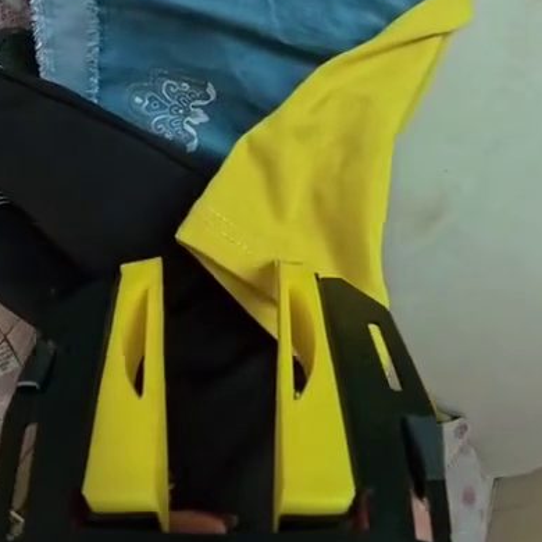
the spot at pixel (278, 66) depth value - 39.3 centimeters
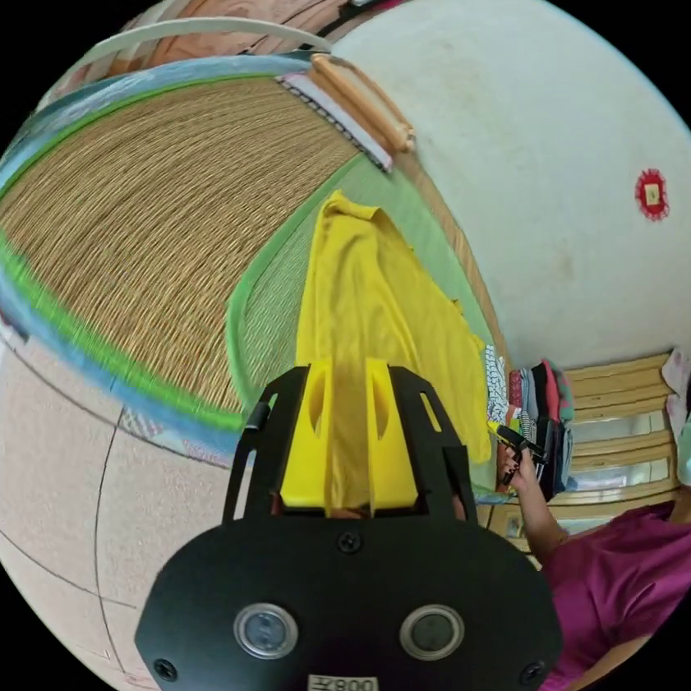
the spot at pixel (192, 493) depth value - 56.6 centimeters
